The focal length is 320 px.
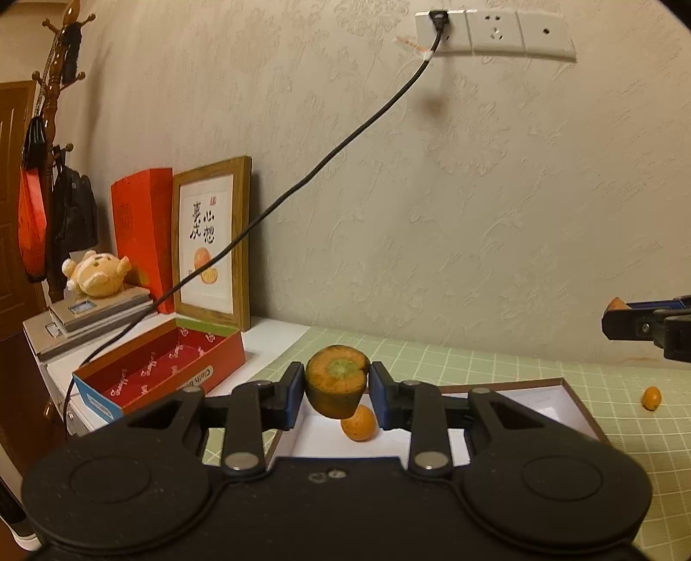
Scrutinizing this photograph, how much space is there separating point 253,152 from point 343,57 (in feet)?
0.863

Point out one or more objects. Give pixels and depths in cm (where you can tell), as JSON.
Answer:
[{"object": "plush toy", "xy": [97, 277], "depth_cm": 62.8}, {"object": "green checked cloth", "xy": [517, 366], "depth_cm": 42.7}, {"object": "tiny kumquat", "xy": [651, 397]}, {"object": "green-tinged orange fruit", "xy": [337, 381], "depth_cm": 14.1}, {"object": "black cable", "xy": [302, 181]}, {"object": "small round orange", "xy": [359, 423]}]

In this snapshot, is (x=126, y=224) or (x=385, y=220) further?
(x=126, y=224)

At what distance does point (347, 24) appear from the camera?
0.429m

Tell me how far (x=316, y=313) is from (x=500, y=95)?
1.709 ft

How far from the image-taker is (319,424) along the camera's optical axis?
35.7 centimetres

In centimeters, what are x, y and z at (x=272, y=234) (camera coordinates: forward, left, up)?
(63.4, 13.5, 11.8)

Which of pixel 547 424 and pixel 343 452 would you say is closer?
pixel 547 424

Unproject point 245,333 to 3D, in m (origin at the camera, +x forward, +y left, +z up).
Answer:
(0.616, 0.187, -0.080)

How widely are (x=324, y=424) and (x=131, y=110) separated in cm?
106.1

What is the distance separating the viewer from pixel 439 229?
488 mm

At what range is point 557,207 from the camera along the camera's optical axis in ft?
1.284

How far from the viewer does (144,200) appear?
655 millimetres

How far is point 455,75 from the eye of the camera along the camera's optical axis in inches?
15.48

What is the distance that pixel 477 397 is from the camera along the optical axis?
9.1 cm

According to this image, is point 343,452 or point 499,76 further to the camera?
point 499,76

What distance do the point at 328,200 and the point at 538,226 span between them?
36.0 centimetres

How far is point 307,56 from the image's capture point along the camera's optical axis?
18.98 inches
